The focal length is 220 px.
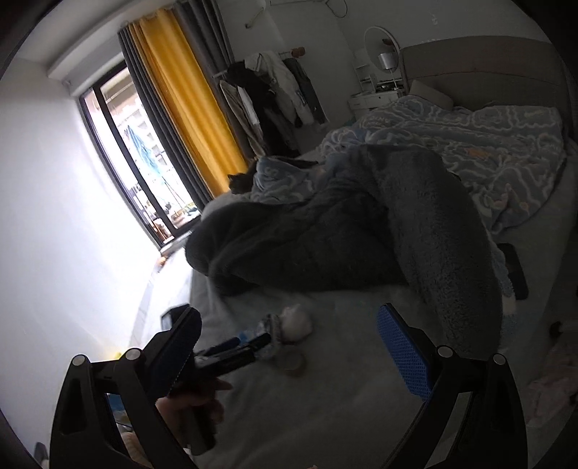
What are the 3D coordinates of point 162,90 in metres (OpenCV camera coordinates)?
(-1.139, -1.377, 1.399)

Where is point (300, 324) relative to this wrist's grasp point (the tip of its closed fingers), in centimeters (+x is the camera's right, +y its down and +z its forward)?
(1.9, 9.9, 22.3)

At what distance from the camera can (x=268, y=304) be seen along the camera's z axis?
467mm

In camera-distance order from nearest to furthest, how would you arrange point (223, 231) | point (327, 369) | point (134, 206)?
point (327, 369) < point (223, 231) < point (134, 206)

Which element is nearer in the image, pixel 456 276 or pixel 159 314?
pixel 456 276

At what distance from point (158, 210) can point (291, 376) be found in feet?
8.01

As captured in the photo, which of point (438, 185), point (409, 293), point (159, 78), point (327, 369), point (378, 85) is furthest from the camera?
point (378, 85)

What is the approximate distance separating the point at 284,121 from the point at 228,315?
1942 millimetres

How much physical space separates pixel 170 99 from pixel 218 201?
123.2cm

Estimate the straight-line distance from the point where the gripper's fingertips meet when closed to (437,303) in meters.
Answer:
0.16

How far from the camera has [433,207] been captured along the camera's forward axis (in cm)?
20.7

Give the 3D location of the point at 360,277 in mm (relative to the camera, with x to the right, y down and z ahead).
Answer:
(130, 62, 384)

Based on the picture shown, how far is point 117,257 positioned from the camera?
1449 millimetres

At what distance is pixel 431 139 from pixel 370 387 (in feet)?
3.23

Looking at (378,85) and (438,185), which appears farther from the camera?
(378,85)

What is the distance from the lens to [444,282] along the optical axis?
0.557 ft

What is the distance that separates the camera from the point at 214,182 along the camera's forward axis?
1.96 metres

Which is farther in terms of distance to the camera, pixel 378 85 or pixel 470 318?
pixel 378 85

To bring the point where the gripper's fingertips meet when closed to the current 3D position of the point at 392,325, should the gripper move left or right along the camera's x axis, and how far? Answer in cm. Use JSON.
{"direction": "right", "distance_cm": 4.9}

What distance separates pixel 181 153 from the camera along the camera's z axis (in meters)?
1.72

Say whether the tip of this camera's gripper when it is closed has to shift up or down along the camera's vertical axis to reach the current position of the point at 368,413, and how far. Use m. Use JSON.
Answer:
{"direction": "down", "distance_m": 0.183}

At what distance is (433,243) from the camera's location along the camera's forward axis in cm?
19.1

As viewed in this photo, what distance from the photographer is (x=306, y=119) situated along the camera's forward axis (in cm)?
188.0

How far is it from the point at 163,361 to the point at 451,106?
1855 mm

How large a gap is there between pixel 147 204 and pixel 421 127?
261.2cm

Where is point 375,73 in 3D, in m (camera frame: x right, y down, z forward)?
(0.921, -1.805, 1.716)

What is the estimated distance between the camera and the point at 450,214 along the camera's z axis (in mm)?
194
